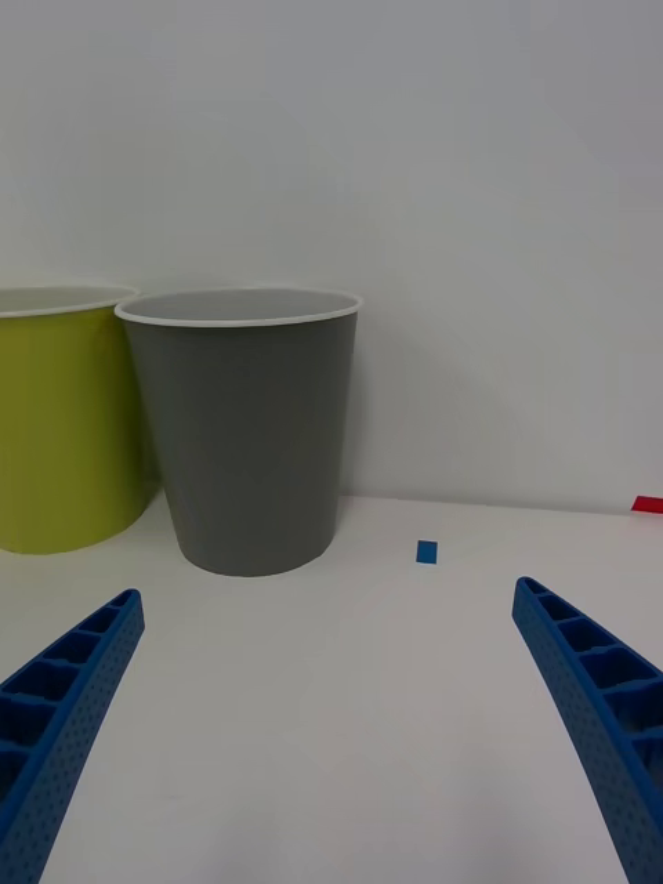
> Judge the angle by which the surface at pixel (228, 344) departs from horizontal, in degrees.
82°
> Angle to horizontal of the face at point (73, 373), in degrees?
80°
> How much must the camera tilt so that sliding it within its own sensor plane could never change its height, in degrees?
68°
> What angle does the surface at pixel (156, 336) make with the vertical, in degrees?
11°
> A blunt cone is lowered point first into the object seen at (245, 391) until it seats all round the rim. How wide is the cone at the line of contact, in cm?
19.3 centimetres
